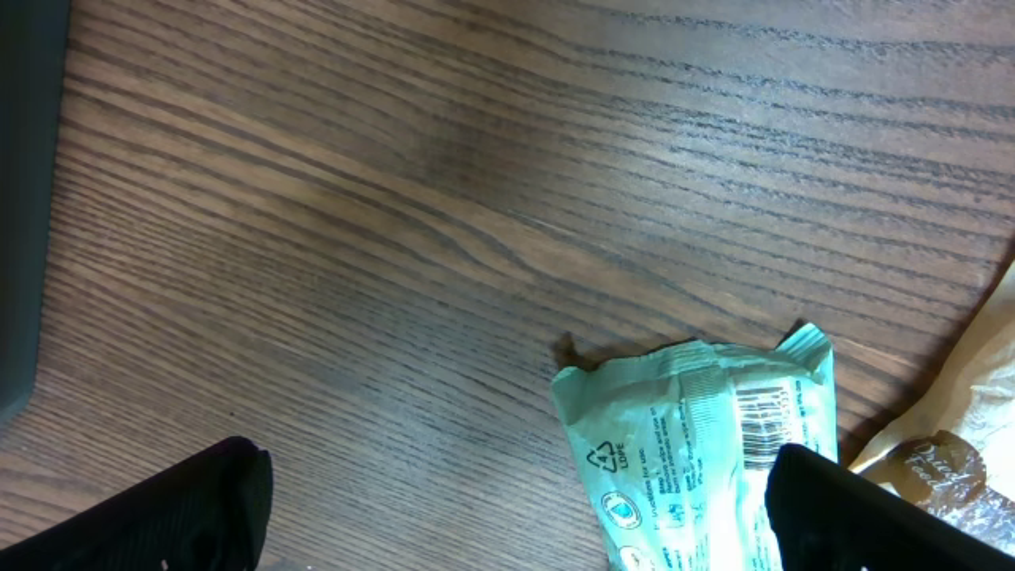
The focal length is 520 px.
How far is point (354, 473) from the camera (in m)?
0.190
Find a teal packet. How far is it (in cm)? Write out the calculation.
Position in the image: (682, 417)
Opposite edges: (581, 478), (835, 440)
Span in pixels = √((835 - 581)² + (478 - 440)²) = 257 px
Physical span ≈ 7.3 cm
Distance = focal length × physical span / span in pixels = 520 × 7.3 / 257 = 14.8 cm
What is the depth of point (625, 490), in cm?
15.1
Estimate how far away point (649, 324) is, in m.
0.161
